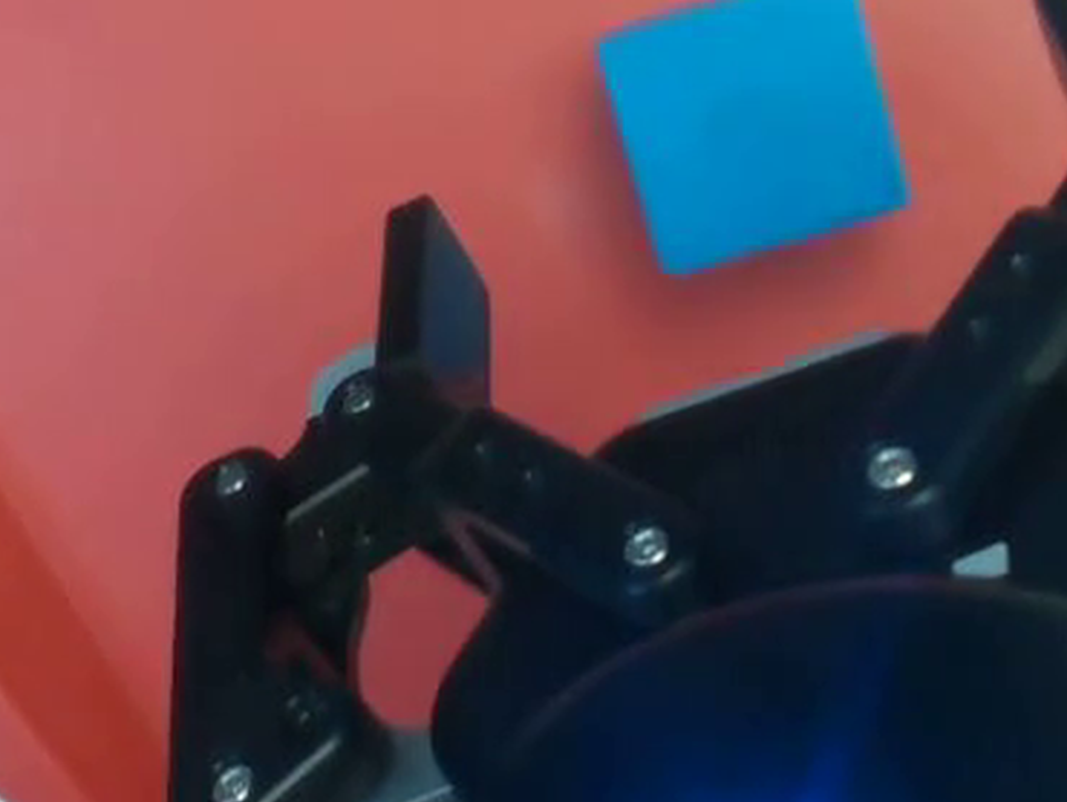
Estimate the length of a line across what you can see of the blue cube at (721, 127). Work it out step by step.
Actual size ~ 5.1 cm
Edge pixels: (626, 156), (878, 82)
Size in pixels = sqrt((878 - 626)**2 + (156 - 82)**2) = 263 px
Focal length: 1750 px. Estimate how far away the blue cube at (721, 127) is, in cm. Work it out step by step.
Distance from the camera = focal length * actual size / size in pixels = 1750 * 5.1 / 263 = 33.9 cm
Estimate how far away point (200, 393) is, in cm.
42.2
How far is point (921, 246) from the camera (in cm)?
38.6
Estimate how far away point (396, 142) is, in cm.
39.9
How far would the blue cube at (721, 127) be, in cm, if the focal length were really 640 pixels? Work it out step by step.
Distance from the camera = focal length * actual size / size in pixels = 640 * 5.1 / 263 = 12.4 cm
